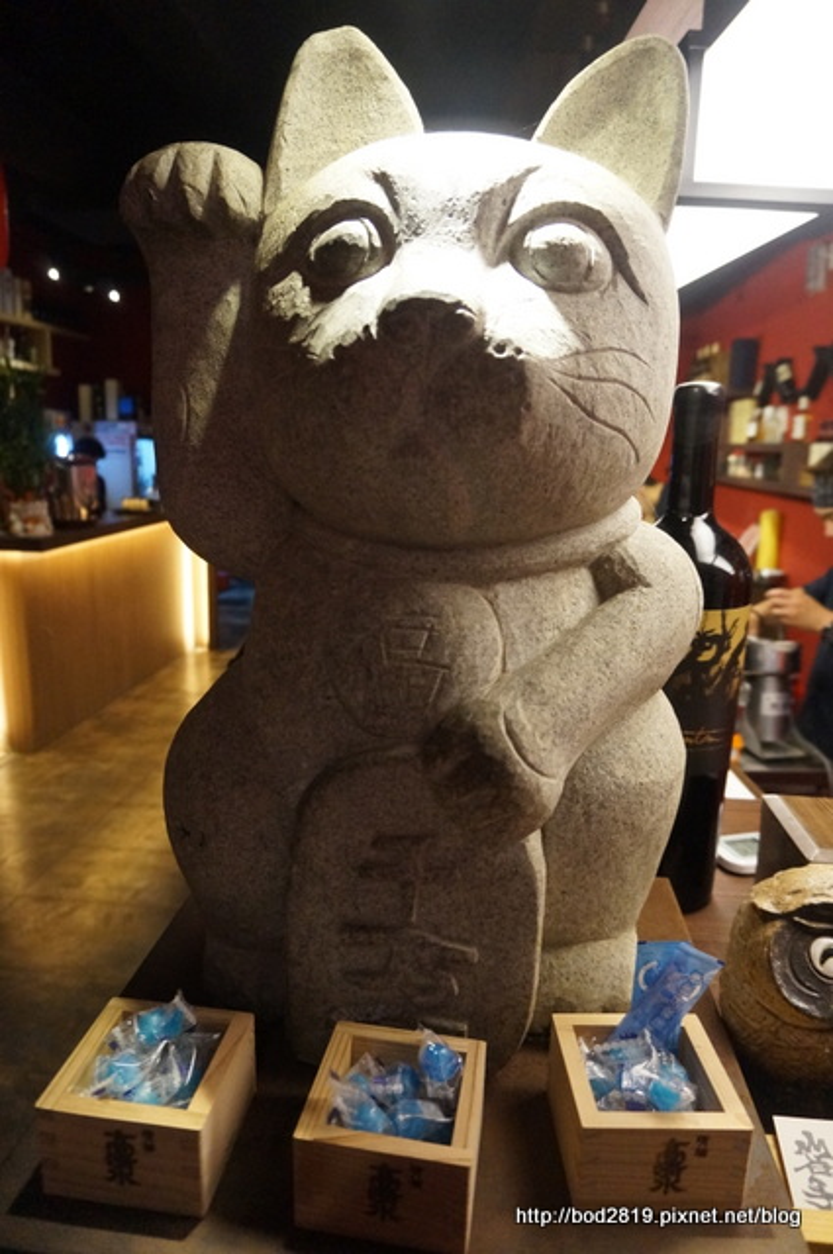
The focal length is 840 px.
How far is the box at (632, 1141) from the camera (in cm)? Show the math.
Edge pixels: (551, 1113), (749, 1113)
Real span: about 10.9 cm
Span in pixels = 749 - 551 = 198 px
Depth = focal length * real span / span in pixels = 840 * 10.9 / 198 = 46.2 cm
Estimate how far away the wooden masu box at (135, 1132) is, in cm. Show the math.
Edge pixels: (142, 1001), (142, 1211)
Real span: about 11.4 cm
Span in pixels = 1211 - 1001 = 210 px
Depth = focal length * real span / span in pixels = 840 * 11.4 / 210 = 45.6 cm
